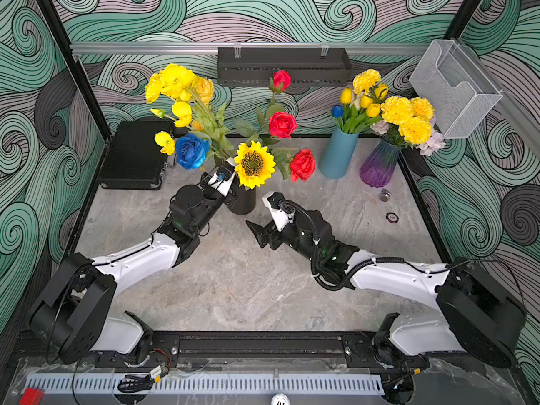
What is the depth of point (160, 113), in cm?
59.3
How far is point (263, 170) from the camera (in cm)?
64.2
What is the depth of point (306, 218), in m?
0.584
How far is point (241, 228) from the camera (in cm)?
97.6
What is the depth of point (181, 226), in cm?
65.8
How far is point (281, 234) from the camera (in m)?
0.724
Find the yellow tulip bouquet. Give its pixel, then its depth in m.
(351, 115), 0.891 m
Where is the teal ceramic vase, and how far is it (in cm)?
(337, 157), 104.1 cm
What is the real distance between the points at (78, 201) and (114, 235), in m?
0.222
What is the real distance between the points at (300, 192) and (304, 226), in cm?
44.2
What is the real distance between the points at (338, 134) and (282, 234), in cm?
41.1
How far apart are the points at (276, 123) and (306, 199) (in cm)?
49.6
